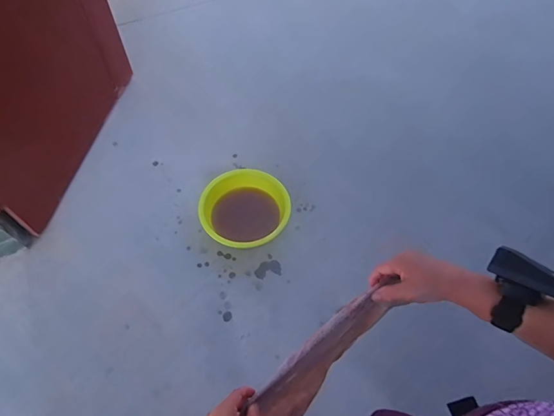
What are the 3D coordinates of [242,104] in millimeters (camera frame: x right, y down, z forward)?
(-180, -533, 1894)

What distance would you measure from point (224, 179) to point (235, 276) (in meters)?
0.385

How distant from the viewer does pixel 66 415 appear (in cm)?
110.8

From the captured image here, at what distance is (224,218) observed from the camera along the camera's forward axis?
143.4 centimetres

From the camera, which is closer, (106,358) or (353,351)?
(106,358)

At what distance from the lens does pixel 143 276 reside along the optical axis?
1368 millimetres

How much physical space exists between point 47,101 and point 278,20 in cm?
144.5

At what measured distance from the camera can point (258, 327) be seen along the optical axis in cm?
131.4

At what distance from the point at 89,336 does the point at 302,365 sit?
102.0 centimetres

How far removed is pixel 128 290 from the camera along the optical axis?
132.8cm

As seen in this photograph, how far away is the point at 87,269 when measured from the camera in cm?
135.3

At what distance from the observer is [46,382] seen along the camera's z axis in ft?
3.721

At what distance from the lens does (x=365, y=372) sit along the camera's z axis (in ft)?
4.382

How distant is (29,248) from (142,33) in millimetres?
1345

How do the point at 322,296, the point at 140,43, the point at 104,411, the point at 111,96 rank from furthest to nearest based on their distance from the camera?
the point at 140,43
the point at 111,96
the point at 322,296
the point at 104,411

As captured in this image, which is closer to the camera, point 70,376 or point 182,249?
point 70,376

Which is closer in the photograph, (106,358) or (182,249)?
(106,358)

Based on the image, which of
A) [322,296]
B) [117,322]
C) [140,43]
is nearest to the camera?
[117,322]

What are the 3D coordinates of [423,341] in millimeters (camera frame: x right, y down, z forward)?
(503, 462, 1325)

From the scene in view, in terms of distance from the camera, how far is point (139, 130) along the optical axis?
174.1 centimetres

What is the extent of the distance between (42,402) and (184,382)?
44.5 centimetres

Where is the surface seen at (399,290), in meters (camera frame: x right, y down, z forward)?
(0.157, 0.106, 0.491)

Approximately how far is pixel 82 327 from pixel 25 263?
39.4 centimetres
